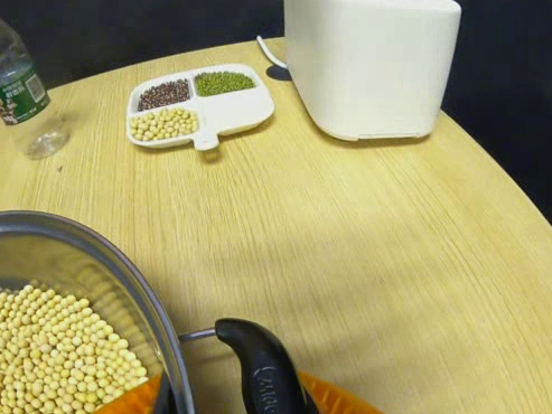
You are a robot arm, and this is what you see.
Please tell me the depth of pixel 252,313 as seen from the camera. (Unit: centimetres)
20.7 cm

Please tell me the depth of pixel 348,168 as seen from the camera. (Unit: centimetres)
29.5 cm

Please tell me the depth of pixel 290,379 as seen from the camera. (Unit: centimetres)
10.9 cm

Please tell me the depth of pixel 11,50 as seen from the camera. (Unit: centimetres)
23.9 cm

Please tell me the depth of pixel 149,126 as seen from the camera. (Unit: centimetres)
31.9 cm

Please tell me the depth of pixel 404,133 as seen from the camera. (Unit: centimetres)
29.5 cm

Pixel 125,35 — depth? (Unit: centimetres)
47.6 cm

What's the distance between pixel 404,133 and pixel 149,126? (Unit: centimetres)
23.4 cm

